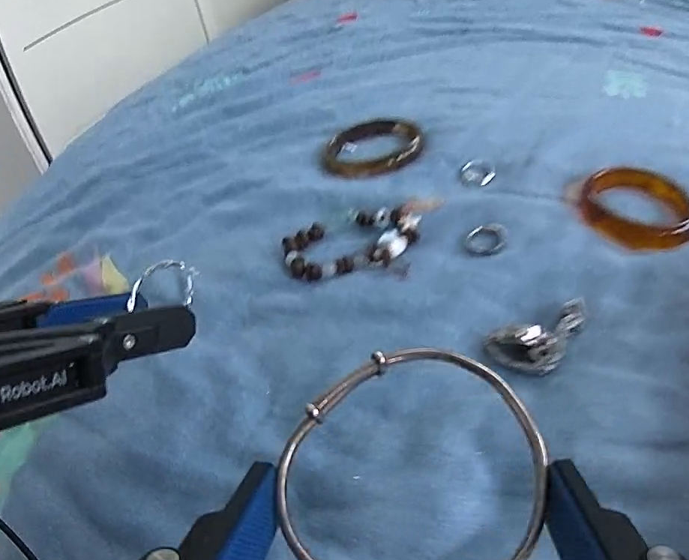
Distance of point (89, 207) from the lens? 41.4 centimetres
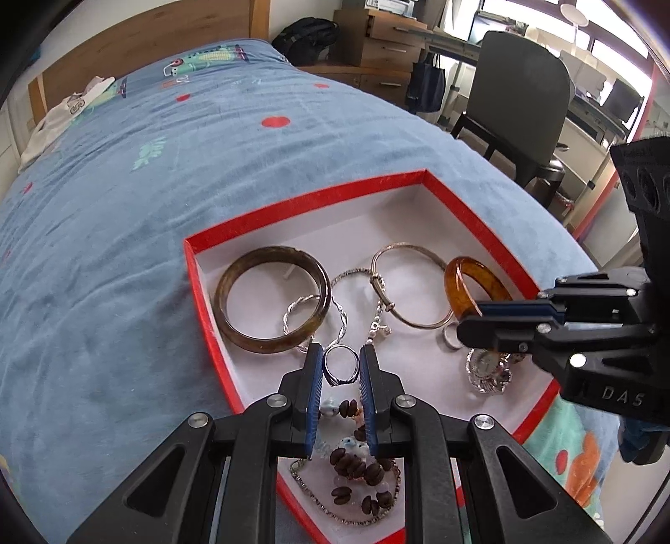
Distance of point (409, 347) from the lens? 15.7 centimetres
